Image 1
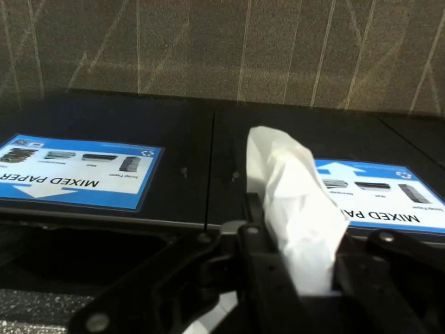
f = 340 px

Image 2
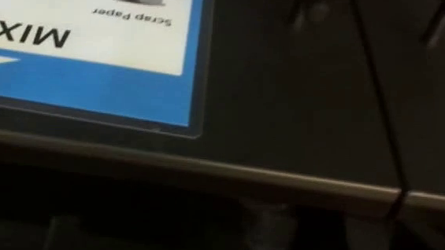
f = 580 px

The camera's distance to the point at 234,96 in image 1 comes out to 102.2 cm.
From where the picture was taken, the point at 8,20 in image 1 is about 93.2 cm away.
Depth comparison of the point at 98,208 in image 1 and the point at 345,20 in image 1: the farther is the point at 345,20 in image 1.
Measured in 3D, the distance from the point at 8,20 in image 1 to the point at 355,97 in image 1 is 102.0 cm.
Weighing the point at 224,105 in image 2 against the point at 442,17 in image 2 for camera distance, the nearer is the point at 224,105 in image 2.
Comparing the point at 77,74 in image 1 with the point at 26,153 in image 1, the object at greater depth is the point at 77,74 in image 1.
